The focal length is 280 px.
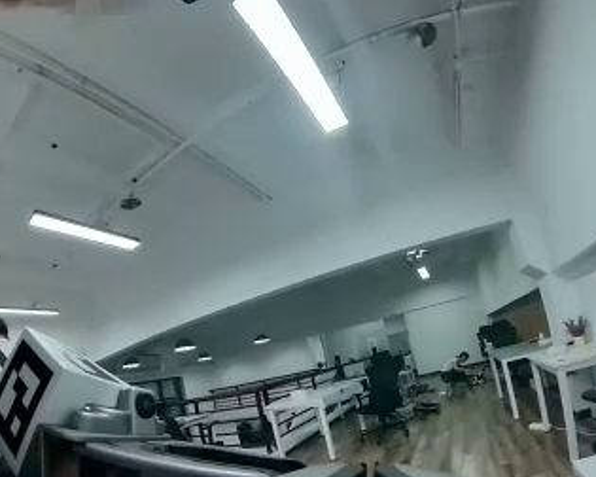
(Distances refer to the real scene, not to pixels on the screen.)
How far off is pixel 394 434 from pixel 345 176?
10.870ft

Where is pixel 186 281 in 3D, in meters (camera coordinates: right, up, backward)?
(-1.699, -0.581, -4.412)

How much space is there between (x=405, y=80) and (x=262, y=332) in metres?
4.005

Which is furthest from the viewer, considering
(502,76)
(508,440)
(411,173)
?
(411,173)

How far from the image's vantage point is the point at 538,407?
82.23 inches

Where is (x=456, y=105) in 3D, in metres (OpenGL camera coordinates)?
(1.399, 1.352, -2.484)

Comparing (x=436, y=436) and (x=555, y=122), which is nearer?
(x=555, y=122)

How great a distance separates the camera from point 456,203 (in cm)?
290.3

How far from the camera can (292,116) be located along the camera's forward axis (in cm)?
278.7

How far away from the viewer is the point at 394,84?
2.435 metres

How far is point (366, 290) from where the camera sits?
4356mm

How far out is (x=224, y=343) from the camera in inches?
192.29

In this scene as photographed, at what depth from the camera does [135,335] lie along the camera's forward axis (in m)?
4.589

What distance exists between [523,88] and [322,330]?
395.2cm

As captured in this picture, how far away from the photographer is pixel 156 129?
2.629 meters

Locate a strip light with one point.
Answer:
[288, 53]

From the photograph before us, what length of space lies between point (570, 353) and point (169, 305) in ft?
16.693

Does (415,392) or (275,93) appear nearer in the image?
(275,93)
